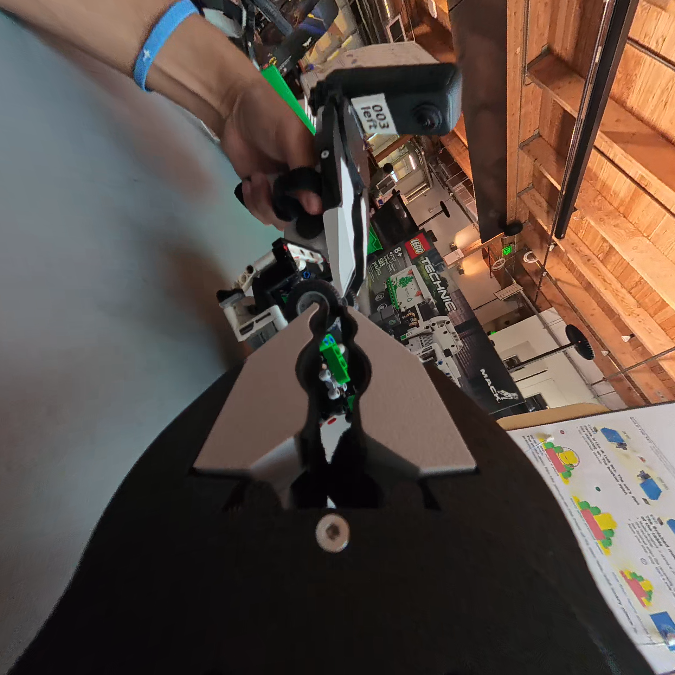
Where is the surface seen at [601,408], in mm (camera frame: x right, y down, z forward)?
(465, 125, 500)

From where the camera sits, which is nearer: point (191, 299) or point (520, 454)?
point (520, 454)

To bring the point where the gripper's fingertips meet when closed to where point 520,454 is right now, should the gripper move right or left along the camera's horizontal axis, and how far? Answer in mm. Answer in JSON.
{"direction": "right", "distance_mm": 44}

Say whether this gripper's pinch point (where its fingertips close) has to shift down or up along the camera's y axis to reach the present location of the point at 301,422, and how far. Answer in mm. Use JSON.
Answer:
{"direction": "down", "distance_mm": 37}

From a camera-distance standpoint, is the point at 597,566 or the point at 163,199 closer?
the point at 163,199

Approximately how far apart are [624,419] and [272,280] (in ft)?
2.093

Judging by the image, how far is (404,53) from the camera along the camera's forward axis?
0.713 ft

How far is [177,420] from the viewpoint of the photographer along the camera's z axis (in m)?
0.075

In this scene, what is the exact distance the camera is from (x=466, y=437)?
7.0cm

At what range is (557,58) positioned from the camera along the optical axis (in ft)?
11.597

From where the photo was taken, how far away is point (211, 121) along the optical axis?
24.4 cm

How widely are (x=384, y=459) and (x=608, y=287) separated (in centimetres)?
655.6

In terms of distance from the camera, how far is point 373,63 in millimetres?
224

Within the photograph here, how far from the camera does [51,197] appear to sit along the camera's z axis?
0.159 metres

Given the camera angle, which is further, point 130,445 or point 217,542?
point 130,445

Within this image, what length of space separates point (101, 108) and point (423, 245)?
475 millimetres

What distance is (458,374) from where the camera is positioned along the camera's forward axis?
0.477m

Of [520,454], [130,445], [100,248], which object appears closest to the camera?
[520,454]

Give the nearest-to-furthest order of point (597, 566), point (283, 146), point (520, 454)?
point (520, 454), point (283, 146), point (597, 566)

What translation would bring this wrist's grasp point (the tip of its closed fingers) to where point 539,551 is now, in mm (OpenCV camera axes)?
(37, 53, -102)

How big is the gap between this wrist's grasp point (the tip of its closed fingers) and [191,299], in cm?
12.5

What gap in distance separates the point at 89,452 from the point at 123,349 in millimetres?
54

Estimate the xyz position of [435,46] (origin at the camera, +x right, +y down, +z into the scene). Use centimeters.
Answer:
(171.6, -509.9, 496.4)

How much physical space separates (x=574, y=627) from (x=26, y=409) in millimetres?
173

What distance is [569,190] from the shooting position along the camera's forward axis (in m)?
3.897

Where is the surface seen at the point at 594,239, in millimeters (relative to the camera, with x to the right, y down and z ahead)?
(4222, -1607, 4649)

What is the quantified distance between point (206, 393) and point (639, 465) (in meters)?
0.651
